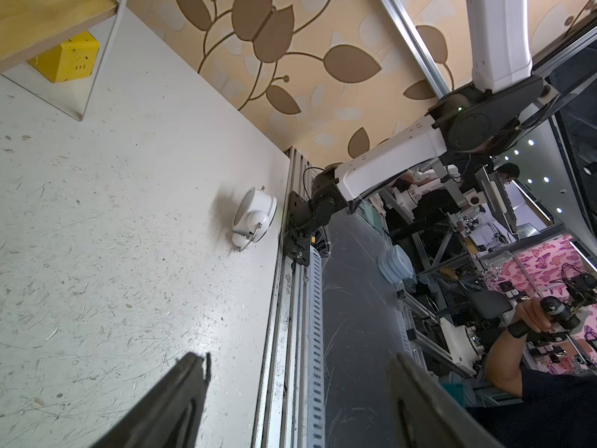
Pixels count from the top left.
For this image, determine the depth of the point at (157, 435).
6.6 cm
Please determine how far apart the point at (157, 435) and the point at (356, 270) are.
67.4 cm
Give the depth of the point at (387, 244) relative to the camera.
99.5 cm
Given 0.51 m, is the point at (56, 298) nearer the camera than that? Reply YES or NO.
YES
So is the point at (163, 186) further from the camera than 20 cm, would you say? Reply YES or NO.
YES
